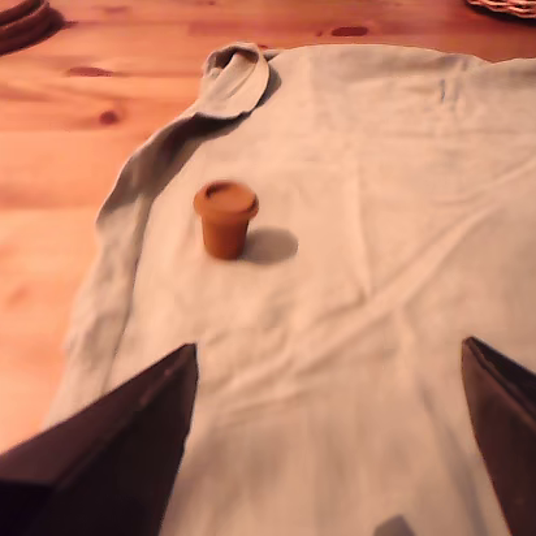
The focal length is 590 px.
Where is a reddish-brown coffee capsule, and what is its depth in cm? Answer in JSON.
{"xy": [225, 203], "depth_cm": 27.3}
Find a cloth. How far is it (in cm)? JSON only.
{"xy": [523, 204], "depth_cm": 32.5}
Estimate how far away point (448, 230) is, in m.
0.304
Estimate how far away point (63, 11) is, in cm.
58.6
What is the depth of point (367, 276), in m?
0.276
